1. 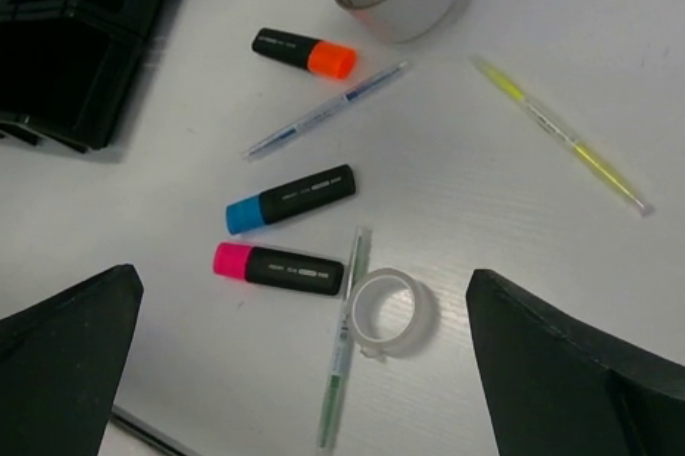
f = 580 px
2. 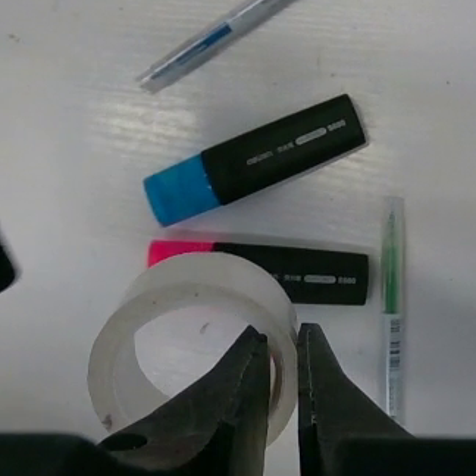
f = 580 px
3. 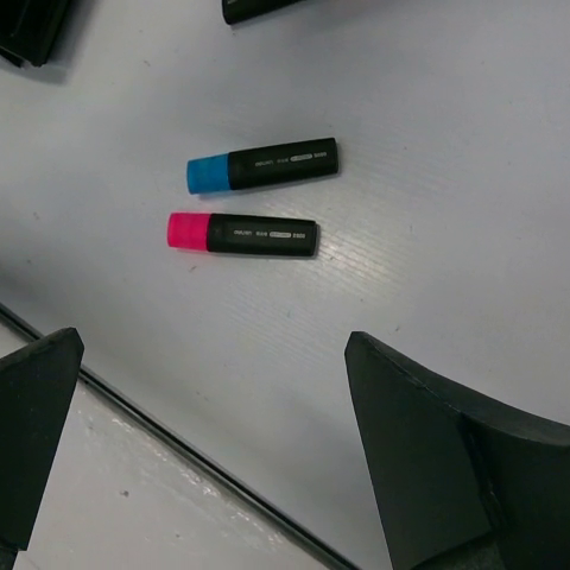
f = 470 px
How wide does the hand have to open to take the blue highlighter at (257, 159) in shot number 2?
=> Approximately 26mm.
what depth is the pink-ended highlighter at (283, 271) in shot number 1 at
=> Approximately 406mm.
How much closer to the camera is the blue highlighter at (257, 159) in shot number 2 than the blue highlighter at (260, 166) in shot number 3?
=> 51mm.
